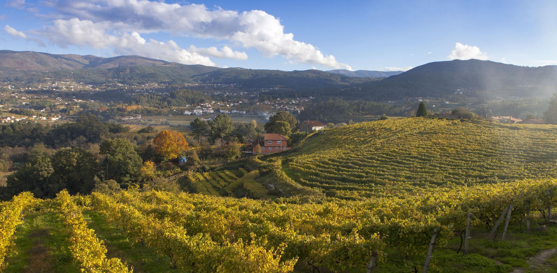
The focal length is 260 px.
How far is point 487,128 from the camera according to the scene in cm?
3462

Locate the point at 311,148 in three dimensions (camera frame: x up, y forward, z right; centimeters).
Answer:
(-183, 3919, 490)

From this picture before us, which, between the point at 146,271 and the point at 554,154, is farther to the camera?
the point at 554,154

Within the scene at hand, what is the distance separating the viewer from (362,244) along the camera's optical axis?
6793 millimetres

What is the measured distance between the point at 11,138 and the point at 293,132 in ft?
221

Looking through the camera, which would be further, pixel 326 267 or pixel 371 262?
pixel 326 267

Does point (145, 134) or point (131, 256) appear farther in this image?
point (145, 134)

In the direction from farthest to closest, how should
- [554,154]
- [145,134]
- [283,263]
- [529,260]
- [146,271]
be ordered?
[145,134], [554,154], [146,271], [529,260], [283,263]

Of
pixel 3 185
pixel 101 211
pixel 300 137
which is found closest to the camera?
pixel 101 211

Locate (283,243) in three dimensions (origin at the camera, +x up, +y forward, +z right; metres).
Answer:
(-3.19, 7.84, 0.16)

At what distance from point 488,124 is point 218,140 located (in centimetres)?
4264

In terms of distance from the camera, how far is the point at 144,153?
4309 centimetres

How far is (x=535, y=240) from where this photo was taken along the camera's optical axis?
29.3 ft

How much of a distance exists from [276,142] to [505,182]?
34.3 m

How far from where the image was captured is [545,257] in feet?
25.7

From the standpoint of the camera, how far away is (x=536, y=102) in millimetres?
69125

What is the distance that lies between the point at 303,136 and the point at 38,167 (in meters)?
40.9

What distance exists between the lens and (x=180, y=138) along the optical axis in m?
44.4

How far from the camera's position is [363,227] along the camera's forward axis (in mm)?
8445

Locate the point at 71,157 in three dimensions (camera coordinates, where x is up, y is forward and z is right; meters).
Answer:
(-2.73, 34.62, -27.18)

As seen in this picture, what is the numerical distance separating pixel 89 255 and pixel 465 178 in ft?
78.3

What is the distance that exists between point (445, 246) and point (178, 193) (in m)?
22.7

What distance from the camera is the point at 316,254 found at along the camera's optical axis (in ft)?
24.4
